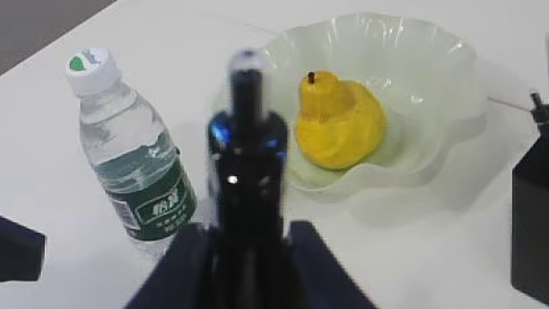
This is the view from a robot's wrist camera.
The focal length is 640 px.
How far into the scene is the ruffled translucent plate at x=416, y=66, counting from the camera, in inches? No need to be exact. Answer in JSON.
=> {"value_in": 23}
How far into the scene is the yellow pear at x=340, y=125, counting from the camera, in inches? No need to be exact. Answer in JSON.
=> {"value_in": 20}
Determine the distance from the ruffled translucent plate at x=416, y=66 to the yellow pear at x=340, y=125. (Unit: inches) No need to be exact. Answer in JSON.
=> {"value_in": 5}
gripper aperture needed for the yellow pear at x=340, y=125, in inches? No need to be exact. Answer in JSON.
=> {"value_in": 3}
